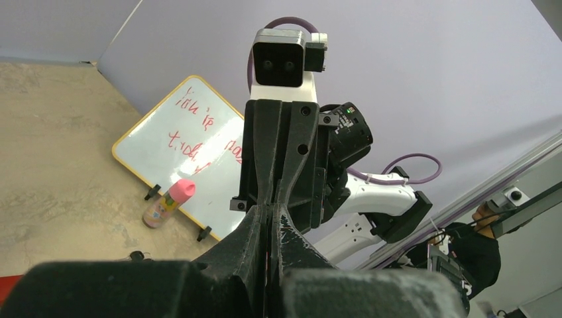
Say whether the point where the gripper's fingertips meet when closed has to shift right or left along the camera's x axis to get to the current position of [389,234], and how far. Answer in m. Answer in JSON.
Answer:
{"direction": "right", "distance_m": 0.200}

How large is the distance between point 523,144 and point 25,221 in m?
1.083

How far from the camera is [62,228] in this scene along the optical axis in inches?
17.93

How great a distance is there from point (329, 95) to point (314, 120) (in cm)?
60.2

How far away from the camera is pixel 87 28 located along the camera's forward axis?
2.368 ft

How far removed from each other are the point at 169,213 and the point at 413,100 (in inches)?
26.20

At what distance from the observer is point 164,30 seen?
81.1 cm

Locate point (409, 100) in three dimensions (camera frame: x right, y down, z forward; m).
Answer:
(0.333, -0.165, 0.763)

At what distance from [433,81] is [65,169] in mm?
857

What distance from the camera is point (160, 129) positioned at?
2.174 ft

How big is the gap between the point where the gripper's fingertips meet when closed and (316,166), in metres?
0.110

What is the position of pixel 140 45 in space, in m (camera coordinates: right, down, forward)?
(-0.426, -0.343, 0.833)

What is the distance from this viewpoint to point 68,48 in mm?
725

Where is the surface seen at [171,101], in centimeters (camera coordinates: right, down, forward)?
(-27.3, -14.6, 68.1)

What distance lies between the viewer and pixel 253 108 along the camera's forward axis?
0.229 metres

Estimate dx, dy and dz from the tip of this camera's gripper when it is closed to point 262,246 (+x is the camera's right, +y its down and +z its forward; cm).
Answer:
(0.0, 0.4, -5.2)

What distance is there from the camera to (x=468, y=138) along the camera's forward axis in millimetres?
766

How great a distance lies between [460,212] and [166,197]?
0.778 m

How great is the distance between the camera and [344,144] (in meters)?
0.310

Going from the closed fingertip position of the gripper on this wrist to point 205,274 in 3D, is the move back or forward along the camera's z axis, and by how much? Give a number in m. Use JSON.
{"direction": "back", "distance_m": 0.107}

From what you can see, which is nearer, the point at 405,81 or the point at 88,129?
the point at 88,129

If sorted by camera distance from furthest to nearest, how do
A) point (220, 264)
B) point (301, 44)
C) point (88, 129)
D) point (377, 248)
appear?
point (377, 248)
point (88, 129)
point (301, 44)
point (220, 264)

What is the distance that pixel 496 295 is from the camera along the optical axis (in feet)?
8.247

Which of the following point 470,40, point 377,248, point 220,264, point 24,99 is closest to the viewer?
point 220,264

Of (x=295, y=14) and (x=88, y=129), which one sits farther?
(x=295, y=14)

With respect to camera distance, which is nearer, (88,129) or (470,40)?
(88,129)

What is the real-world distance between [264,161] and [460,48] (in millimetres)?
742
